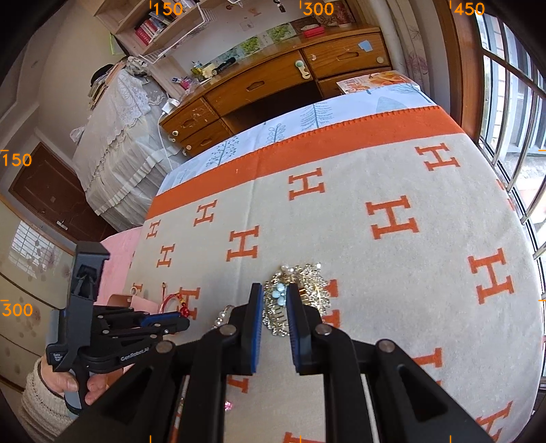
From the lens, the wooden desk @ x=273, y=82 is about 71.5 centimeters away.
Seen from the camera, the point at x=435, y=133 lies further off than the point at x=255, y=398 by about 3.6 centimeters.
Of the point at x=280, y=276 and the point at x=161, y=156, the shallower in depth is the point at x=280, y=276.
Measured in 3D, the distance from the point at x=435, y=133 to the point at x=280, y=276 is 27.4 centimeters.
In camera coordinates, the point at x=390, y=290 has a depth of 15.3 centimeters.
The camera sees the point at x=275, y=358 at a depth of 17.0 centimeters.
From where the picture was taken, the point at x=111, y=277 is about 74.7 centimeters away.
